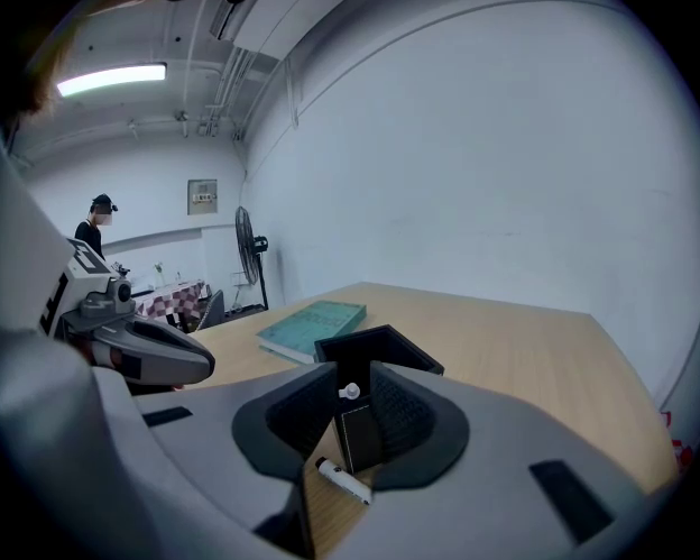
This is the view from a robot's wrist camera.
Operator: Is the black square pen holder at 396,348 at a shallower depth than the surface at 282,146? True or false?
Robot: True
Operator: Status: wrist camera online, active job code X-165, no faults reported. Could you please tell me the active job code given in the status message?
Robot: X-165
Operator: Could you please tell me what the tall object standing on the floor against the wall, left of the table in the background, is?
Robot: A standing fan
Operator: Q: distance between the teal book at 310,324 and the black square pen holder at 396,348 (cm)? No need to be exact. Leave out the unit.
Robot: 26
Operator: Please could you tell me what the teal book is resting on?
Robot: The wooden table
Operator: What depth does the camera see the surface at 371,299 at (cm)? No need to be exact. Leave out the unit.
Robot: 63
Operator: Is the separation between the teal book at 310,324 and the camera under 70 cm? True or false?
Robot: True
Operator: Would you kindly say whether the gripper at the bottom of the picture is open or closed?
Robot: Open
